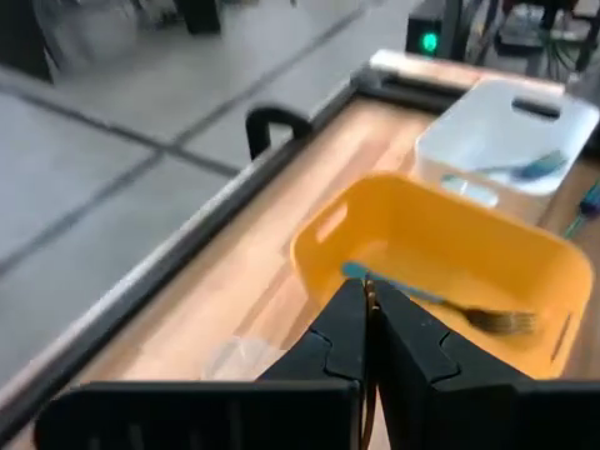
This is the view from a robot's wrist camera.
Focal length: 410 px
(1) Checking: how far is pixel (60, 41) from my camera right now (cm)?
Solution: 321.5 centimeters
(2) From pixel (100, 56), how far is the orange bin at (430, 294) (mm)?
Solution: 3541 millimeters
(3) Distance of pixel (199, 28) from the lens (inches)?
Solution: 130.1 inches
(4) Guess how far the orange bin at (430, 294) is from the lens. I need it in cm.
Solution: 35.9 centimeters
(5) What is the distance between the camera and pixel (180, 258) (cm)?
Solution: 41.3 centimeters
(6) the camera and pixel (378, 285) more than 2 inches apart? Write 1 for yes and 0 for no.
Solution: 1
